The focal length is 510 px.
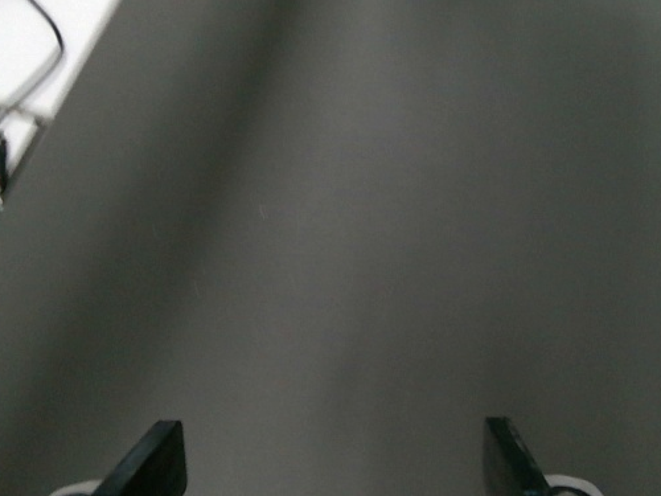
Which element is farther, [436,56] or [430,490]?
[436,56]

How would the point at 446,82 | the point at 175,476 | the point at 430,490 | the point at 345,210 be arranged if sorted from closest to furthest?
the point at 175,476
the point at 430,490
the point at 345,210
the point at 446,82

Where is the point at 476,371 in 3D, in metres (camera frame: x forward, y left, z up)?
(0.510, -0.149, -0.125)

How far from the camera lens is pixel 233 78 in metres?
0.621

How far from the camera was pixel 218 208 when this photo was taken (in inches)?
21.86

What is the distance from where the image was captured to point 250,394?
0.486 meters

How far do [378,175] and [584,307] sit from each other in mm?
274

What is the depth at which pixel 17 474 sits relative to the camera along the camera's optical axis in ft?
1.469

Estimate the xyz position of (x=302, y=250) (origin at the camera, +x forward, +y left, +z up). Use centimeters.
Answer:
(54.5, 2.9, -0.3)

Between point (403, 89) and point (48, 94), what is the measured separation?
408mm

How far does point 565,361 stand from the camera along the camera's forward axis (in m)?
0.521

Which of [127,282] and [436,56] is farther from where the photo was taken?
[436,56]

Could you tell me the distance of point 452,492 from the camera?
18.31 inches

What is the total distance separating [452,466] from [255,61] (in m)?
0.505

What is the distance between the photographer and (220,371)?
49.2 centimetres

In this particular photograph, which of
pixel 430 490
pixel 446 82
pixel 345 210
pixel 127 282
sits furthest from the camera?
pixel 446 82

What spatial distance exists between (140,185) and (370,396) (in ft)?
1.065

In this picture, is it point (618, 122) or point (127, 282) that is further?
point (618, 122)

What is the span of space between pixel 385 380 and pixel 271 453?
0.126m

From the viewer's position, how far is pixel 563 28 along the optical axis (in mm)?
704

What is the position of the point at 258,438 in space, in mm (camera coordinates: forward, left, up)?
(471, 65, -175)

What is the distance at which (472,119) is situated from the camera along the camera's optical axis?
24.77 inches

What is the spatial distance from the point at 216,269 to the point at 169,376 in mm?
112
